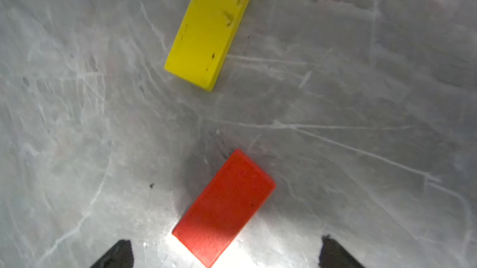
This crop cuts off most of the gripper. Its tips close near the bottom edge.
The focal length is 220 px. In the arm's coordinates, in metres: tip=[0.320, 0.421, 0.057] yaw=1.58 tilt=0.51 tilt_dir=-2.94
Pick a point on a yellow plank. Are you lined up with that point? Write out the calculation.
Yellow plank: pixel (217, 10)
Going straight down, the gripper lands at: (223, 229)
Gap right in the picture ≈ -0.004 m
Gap up in the picture ≈ 0.114 m
Picture right, in the arm's axes = (cos(yaw), sin(yaw)) = (cos(1.58), sin(1.58)) = (-0.009, 1.000)
Picture up, in the arm's axes = (-sin(yaw), cos(yaw)) = (-1.000, -0.009)
Move = gap right · picture right + gap up · picture up = -0.004 · (-0.009, 1.000) + 0.114 · (-1.000, -0.009) = (-0.114, -0.005) m
Target = tip + move = (0.320, 0.421) + (-0.114, -0.005) = (0.206, 0.416) m
Length of the move = √((-0.114)² + (-0.005)²) = 0.114 m
Lined up (within 0.02 m)? 0.114 ≥ 0.02, so no
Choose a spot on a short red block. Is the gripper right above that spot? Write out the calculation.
Short red block: pixel (224, 208)
Going straight down, the gripper lands at: (223, 229)
Gap right in the picture ≈ 0.000 m
Gap up in the picture ≈ 0.011 m
Picture right, in the arm's axes = (cos(yaw), sin(yaw)) = (cos(1.58), sin(1.58)) = (-0.009, 1.000)
Picture up, in the arm's axes = (-sin(yaw), cos(yaw)) = (-1.000, -0.009)
Move = gap right · picture right + gap up · picture up = 0.000 · (-0.009, 1.000) + 0.011 · (-1.000, -0.009) = (-0.011, 0.000) m
Target = tip + move = (0.320, 0.421) + (-0.011, 0.000) = (0.309, 0.421) m
Length of the move = √((-0.011)² + 0.000²) = 0.011 m
Lined up (within 0.02 m)? 0.011 < 0.02, so yes
